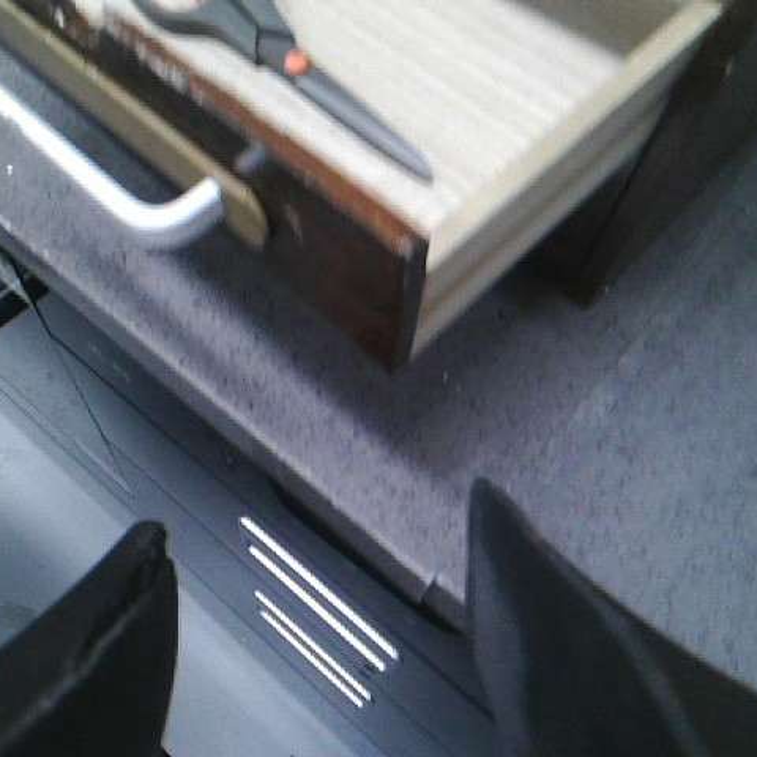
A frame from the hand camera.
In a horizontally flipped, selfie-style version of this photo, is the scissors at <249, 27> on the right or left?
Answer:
right
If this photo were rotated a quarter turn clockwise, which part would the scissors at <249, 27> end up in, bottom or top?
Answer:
top
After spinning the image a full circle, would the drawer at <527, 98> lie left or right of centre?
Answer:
right
